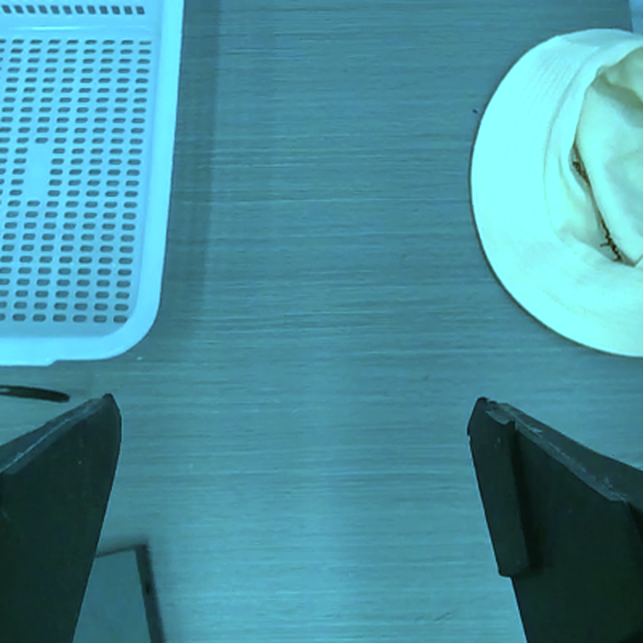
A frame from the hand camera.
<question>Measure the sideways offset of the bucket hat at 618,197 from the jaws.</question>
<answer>Right: 24.0 centimetres</answer>
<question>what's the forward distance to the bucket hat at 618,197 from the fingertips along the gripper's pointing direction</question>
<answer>31.0 centimetres</answer>
